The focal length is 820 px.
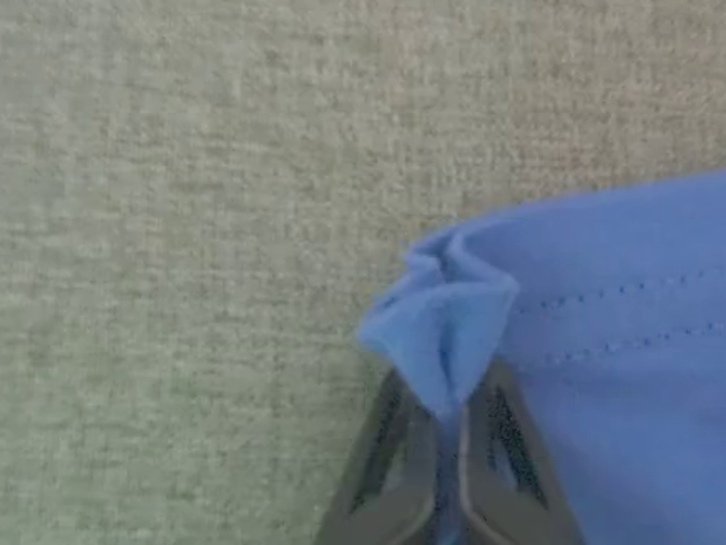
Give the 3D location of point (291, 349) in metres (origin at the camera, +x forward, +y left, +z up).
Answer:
(0.112, 0.009, -0.010)

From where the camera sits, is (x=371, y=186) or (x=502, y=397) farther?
(x=371, y=186)

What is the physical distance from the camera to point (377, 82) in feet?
0.390

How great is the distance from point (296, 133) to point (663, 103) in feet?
0.181

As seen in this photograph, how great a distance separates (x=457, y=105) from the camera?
119 mm

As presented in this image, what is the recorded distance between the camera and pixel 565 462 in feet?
0.336

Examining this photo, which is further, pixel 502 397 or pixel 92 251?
pixel 92 251

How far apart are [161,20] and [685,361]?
0.086 metres

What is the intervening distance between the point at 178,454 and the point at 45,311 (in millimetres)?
25

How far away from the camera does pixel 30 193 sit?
0.375 feet

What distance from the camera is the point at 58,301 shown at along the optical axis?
0.367 ft

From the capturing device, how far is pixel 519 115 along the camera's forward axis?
11.9 cm

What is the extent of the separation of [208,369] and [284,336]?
0.035 ft

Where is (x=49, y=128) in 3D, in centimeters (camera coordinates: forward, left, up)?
(11.6, 4.2, 1.9)

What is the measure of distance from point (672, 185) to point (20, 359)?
0.089m

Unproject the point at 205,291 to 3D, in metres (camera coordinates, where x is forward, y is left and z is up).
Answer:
(0.113, 0.021, -0.003)

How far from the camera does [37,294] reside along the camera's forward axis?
0.112 meters

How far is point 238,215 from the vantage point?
115 millimetres

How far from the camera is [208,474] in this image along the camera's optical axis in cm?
10.9
